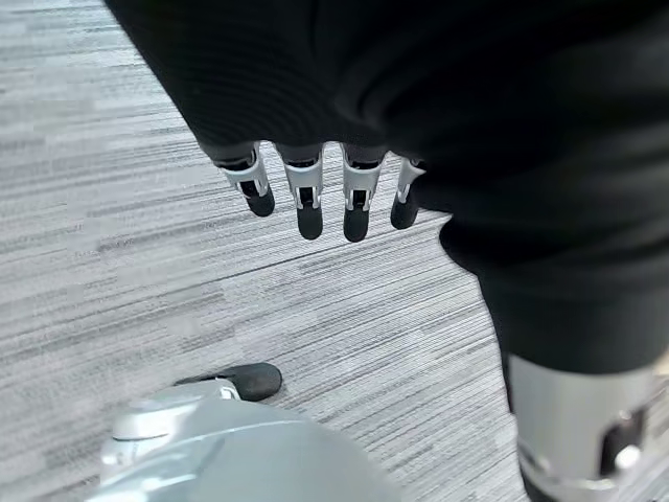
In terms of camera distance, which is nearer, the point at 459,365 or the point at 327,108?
the point at 327,108

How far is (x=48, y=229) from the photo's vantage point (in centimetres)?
48.4

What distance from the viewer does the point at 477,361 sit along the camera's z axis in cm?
65.2

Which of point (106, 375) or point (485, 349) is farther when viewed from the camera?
point (485, 349)

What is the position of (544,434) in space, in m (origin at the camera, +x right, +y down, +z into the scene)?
(0.048, 0.039, 0.077)

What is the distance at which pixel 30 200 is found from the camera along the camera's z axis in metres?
0.484

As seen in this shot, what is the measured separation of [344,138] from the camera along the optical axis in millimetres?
88

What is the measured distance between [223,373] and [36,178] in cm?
40.8

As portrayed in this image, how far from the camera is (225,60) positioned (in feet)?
0.207

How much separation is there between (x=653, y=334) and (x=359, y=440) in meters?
0.571

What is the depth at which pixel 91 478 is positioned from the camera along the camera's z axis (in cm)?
45.0

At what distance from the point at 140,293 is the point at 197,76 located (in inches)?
20.68

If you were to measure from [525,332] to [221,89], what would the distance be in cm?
8.1

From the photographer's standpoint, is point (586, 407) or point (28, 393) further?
point (28, 393)

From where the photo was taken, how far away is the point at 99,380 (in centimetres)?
47.2

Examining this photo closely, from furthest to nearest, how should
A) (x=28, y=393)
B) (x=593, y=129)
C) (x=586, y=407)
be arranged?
(x=28, y=393), (x=586, y=407), (x=593, y=129)

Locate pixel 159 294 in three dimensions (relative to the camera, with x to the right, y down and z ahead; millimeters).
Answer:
(-285, 38, 512)

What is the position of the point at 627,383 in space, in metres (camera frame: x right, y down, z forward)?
(0.055, 0.022, 0.062)

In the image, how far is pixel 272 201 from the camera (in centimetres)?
18.0

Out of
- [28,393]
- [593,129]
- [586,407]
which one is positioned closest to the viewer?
[593,129]

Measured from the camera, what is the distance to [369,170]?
0.150 m

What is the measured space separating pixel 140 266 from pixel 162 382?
182 mm

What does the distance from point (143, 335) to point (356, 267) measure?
0.360 metres
